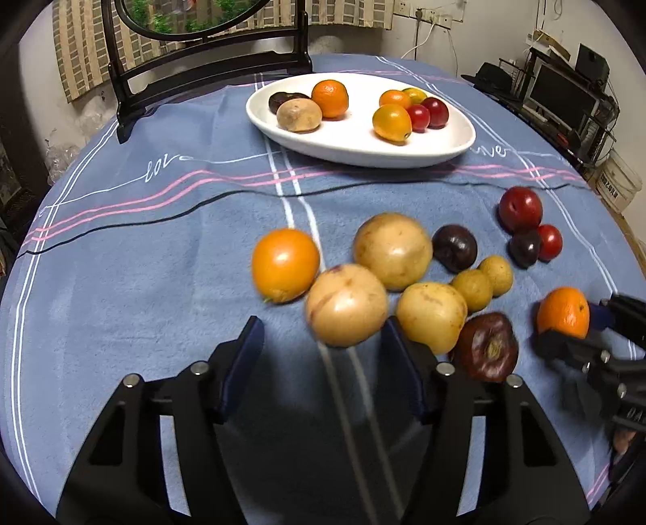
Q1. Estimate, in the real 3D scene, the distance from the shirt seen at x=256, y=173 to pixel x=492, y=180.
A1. I can't see the shirt here.

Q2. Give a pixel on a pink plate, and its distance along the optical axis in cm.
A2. I can't tell, because I don't see any pink plate.

